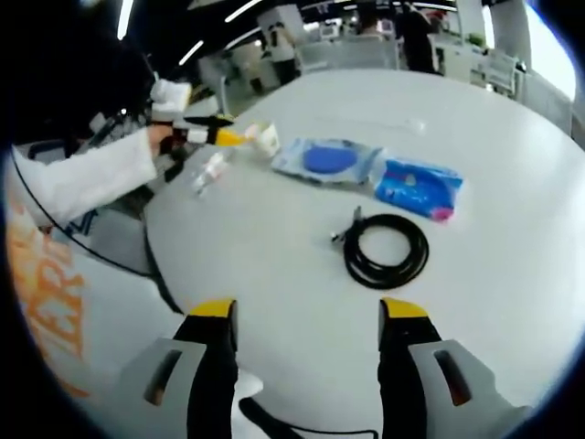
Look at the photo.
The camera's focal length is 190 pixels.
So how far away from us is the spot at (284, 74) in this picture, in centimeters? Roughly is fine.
About 298 centimeters from the camera.
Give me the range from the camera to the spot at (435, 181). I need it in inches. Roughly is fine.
That's 10 inches.
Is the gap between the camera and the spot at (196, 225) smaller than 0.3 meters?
No
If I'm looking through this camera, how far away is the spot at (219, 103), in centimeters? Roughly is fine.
Estimated at 141 centimeters.
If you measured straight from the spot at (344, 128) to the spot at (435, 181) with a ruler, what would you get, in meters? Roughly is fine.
My estimate is 0.27 meters.
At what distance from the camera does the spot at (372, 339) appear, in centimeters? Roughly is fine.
I'd estimate 17 centimeters.
